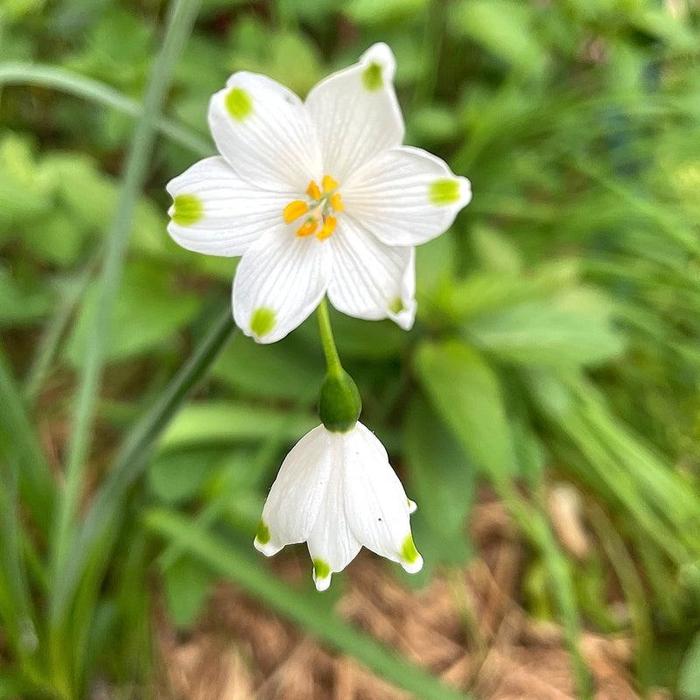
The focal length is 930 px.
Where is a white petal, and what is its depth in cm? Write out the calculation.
Location: (332, 523)
Endpoints: (324, 590), (338, 434)
Size in the image = sqrt((338 - 324)**2 + (590 - 434)**2) = 157 px
Actual size ~ 1.7 cm
Distance = focal length * actual size / size in the image = 930 * 1.7 / 157 = 10.1 cm
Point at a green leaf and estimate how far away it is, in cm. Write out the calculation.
Location: (438, 485)
Endpoints: (419, 397), (452, 563)
Size in the image = sqrt((452 - 419)**2 + (563 - 397)**2) = 169 px
Actual size ~ 3.2 cm
Distance = focal length * actual size / size in the image = 930 * 3.2 / 169 = 17.6 cm
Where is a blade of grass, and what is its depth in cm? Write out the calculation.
Location: (136, 463)
Endpoints: (52, 612), (227, 308)
Size in the image = sqrt((227 - 52)**2 + (612 - 308)**2) = 351 px
Actual size ~ 5.2 cm
Distance = focal length * actual size / size in the image = 930 * 5.2 / 351 = 13.8 cm
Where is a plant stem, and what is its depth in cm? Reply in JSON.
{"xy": [328, 340], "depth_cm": 10.2}
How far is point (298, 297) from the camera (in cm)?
10.3
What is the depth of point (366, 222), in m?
0.103
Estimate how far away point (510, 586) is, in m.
0.211
